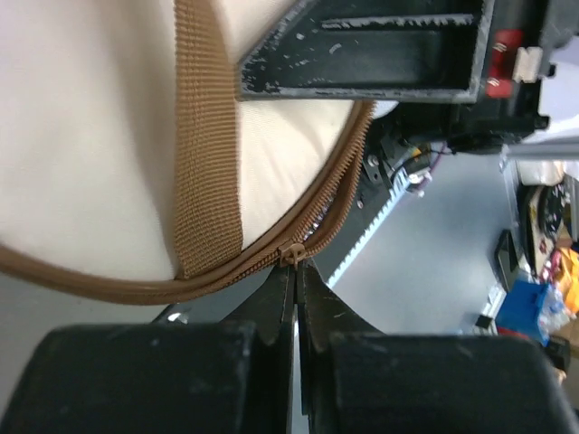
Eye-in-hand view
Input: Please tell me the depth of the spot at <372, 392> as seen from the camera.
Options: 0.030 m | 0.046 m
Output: 0.030 m
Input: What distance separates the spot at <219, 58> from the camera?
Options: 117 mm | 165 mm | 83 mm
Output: 117 mm
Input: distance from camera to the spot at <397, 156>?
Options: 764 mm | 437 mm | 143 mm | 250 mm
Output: 437 mm
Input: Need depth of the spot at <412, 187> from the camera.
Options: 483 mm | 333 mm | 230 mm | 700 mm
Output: 483 mm
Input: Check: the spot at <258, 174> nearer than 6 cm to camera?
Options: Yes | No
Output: No
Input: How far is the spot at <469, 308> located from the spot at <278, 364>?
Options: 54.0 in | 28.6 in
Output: 28.6 in
